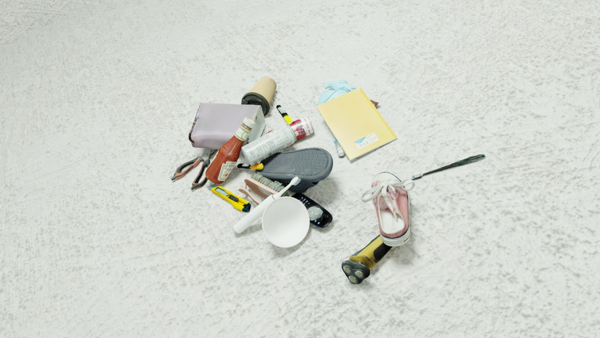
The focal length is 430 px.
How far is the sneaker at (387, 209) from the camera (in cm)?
95.9
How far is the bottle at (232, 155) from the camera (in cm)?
119.0
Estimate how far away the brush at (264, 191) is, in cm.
112.0
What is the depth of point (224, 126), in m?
1.24
